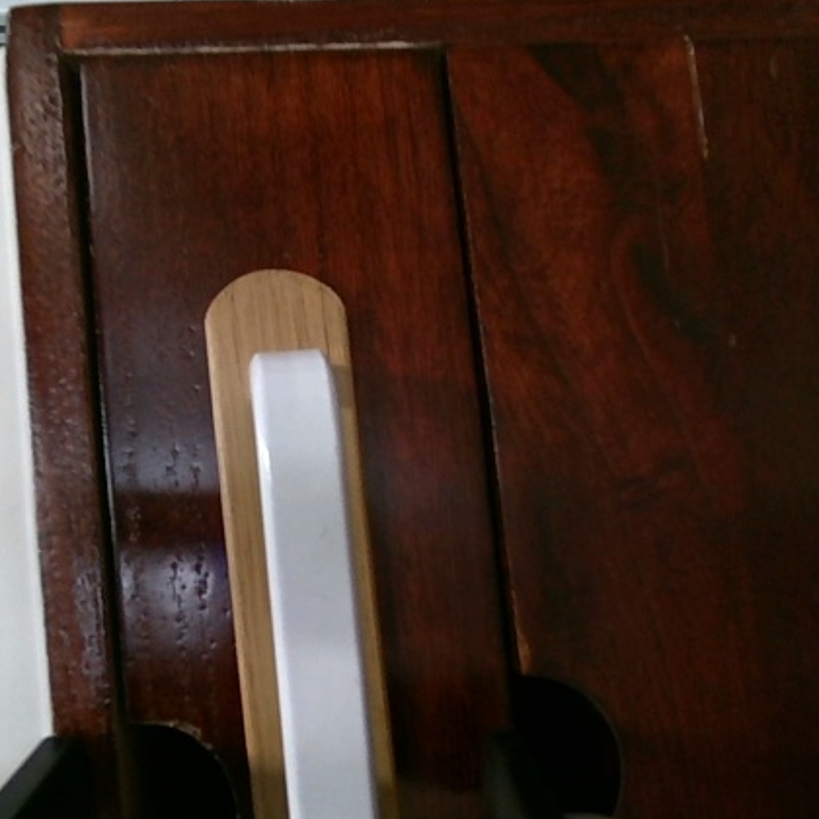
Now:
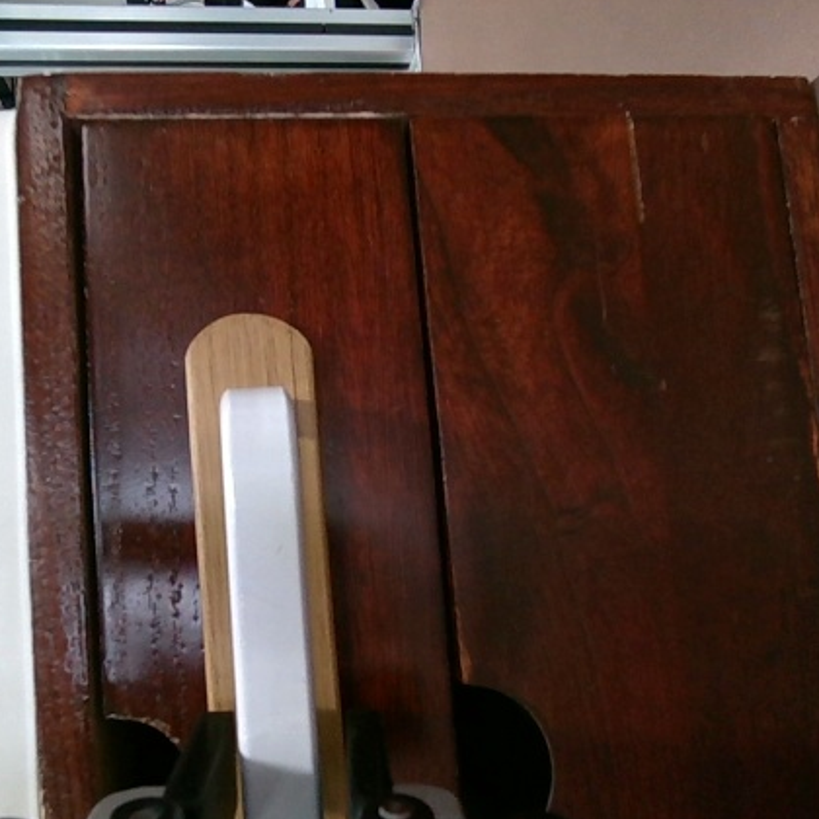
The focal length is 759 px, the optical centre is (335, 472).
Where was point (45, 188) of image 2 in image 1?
[42, 134]
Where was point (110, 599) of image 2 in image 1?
[129, 591]
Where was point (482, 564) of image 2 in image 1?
[539, 542]
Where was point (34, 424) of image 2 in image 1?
[38, 399]
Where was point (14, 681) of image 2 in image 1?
[27, 684]
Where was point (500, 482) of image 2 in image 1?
[556, 451]
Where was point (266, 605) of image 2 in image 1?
[311, 595]
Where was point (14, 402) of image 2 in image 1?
[16, 375]
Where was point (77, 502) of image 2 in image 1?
[89, 484]
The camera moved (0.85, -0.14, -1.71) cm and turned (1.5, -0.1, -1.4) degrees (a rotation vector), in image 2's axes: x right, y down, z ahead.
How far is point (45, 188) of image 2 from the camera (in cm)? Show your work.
Match in image 1: (42, 134)
Lens distortion: small
Corrected for the turn = (42, 134) rotated by (-1.5, 0.1, 1.4) degrees = (55, 151)
Disparity in y = 151 − 188 = -37 px
Pixels from centre = 151 − 472 = -321 px
Depth = (focal length × move down − pixels from centre × move ahead) / disparity = (759 × (-0.14) − (-321) × (-1.71)) / (-37) = (-106.26 − 548.91) / (-37) = -655.17 / (-37) = 17.7 cm
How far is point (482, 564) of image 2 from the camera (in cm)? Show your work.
Match in image 1: (539, 542)
Lens distortion: small
Corrected for the turn = (539, 542) rotated by (-1.5, 0.1, 1.4) degrees = (539, 567)
Disparity in x = 539 − 482 = 57 px
Pixels from centre = 539 − 335 = 204 px
Depth = (focal length × move right − pixels from centre × move ahead) / disparity = (759 × 0.85 − 204 × (-1.71)) / 57 = (645.15 − (-348.84)) / 57 = 993.99 / 57 = 17.4 cm
